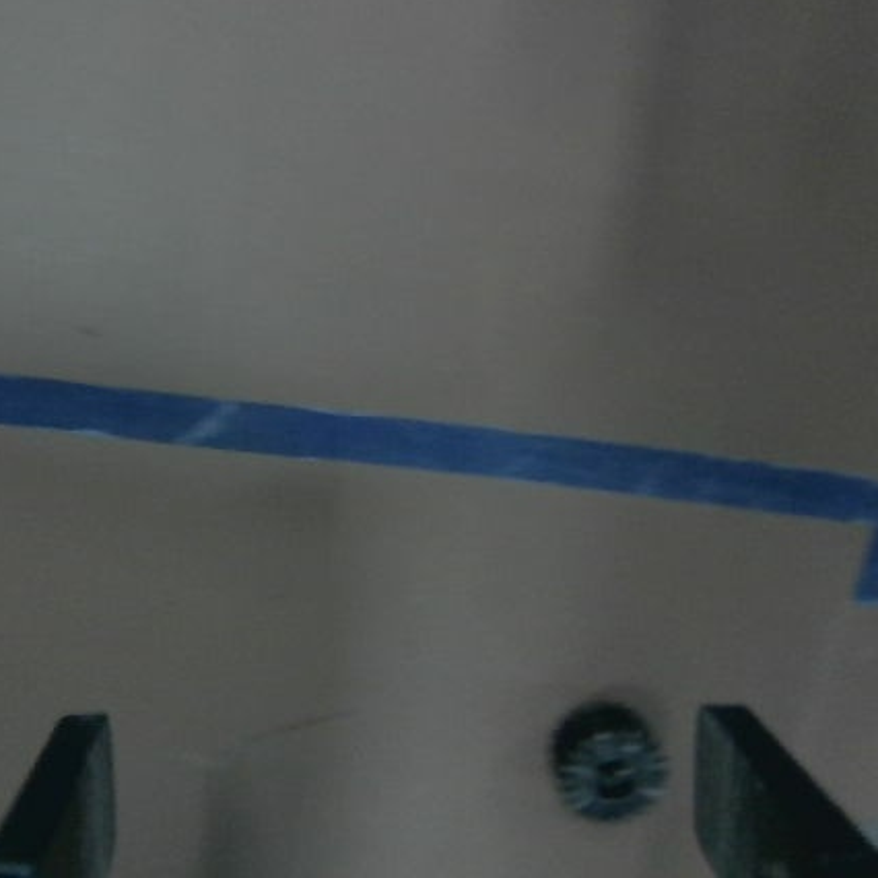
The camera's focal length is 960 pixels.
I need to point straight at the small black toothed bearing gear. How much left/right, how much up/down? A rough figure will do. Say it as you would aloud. forty-seven millimetres to the right and twenty-five millimetres down
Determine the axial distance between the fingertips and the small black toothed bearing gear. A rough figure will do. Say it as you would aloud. thirty-seven millimetres
